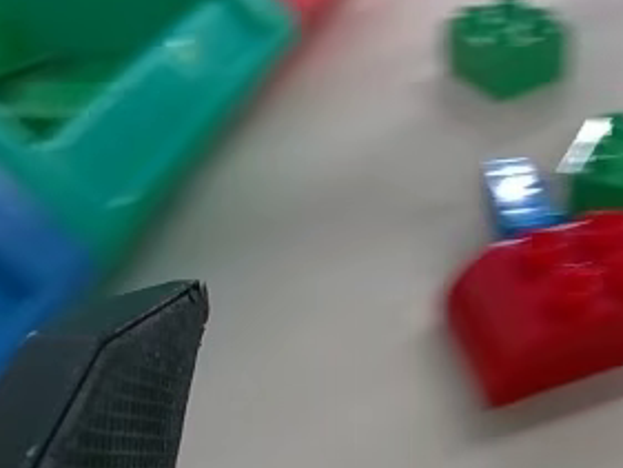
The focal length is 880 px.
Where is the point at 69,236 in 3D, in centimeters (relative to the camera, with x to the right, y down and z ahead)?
(-5.5, 0.1, 21.0)

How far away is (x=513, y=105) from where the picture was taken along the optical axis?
30.6 cm

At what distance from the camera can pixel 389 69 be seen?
13.44 inches

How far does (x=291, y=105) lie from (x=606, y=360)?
168 mm

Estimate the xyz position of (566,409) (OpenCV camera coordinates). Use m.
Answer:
(0.060, 0.041, 0.199)

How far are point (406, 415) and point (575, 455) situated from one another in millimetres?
41

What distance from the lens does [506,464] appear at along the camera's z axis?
0.191m

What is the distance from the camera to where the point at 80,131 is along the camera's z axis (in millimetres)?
228

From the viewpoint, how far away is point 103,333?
0.080 metres

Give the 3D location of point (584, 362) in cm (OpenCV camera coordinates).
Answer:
(6.4, 3.1, 20.0)

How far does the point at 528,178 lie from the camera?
0.258 m

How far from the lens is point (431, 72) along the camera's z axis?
335mm

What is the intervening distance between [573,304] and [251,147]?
0.149m

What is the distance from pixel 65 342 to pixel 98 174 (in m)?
0.153

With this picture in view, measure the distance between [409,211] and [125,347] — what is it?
19.4 centimetres

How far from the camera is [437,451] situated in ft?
0.648

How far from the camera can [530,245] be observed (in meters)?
0.207
